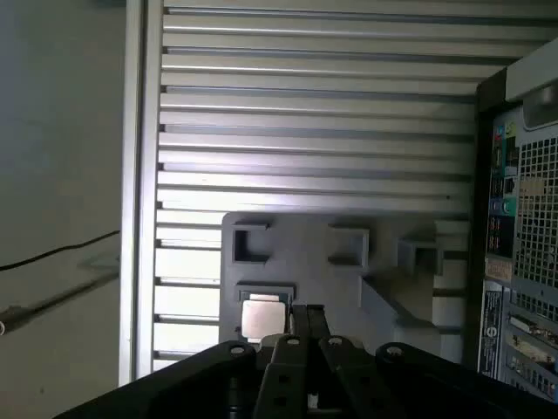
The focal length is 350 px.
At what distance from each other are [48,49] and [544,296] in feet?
4.944

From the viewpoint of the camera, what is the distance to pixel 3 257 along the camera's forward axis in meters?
1.217

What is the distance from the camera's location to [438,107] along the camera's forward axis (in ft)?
1.138

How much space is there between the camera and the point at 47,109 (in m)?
1.195

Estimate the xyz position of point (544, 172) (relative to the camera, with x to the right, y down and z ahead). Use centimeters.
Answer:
(20.4, -3.2, 26.3)

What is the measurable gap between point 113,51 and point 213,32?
3.416 feet

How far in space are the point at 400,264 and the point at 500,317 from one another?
0.110 m

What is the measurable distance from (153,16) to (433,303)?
41.3 centimetres

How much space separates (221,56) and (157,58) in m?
0.066

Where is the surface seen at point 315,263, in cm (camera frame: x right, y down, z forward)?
(3.6, 5.0, 35.0)

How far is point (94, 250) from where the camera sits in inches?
47.55

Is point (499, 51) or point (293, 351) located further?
point (499, 51)

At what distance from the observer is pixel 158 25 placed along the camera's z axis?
0.350m

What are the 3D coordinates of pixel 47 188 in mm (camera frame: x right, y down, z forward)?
(-821, -91, 1206)

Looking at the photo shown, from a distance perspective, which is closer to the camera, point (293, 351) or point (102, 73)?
point (293, 351)

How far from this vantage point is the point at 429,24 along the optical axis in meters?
0.344

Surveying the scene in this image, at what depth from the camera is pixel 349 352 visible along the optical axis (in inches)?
4.12

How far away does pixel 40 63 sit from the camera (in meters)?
1.188

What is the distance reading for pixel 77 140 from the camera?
3.927 feet

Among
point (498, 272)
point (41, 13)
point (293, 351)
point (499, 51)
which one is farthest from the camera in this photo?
point (41, 13)

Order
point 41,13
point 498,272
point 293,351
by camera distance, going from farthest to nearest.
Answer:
point 41,13
point 498,272
point 293,351

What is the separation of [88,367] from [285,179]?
126.0 centimetres

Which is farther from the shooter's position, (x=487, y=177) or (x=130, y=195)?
(x=130, y=195)
